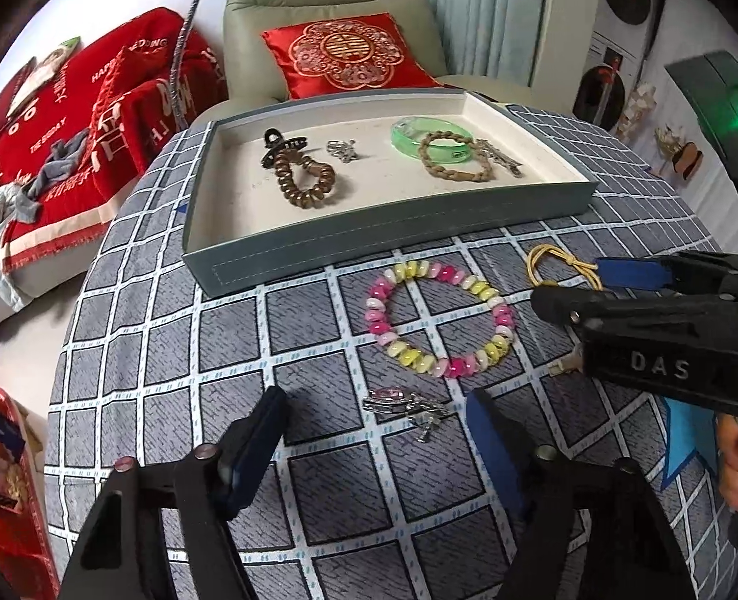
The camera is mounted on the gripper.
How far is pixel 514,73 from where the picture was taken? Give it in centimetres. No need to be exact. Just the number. 74
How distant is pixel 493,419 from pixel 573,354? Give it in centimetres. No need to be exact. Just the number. 8
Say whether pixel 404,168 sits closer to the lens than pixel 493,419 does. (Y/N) N.
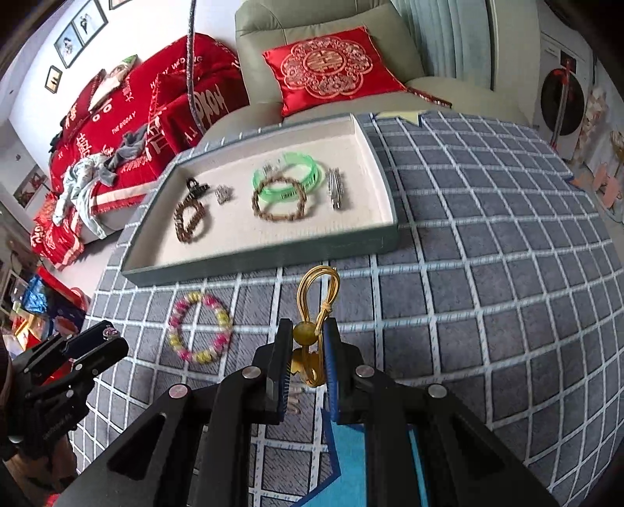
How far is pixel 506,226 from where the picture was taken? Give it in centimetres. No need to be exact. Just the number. 17
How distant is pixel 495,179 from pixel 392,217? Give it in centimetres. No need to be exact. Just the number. 17
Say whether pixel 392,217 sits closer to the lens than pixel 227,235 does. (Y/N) Y.
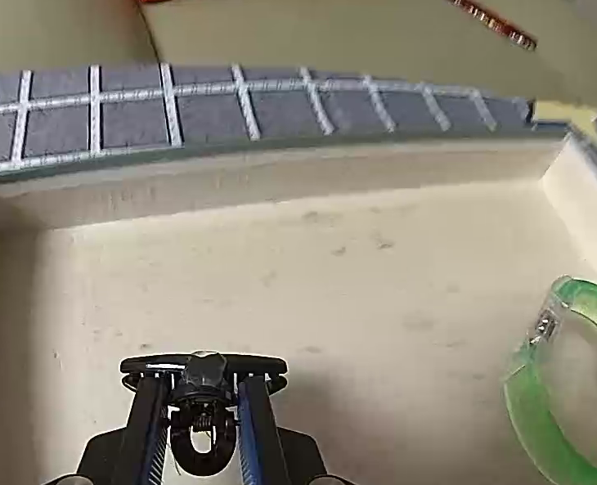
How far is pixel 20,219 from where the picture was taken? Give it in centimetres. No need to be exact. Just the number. 17
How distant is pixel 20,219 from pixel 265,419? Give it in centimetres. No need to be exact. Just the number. 13
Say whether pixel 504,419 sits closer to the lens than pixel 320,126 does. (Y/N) Y.
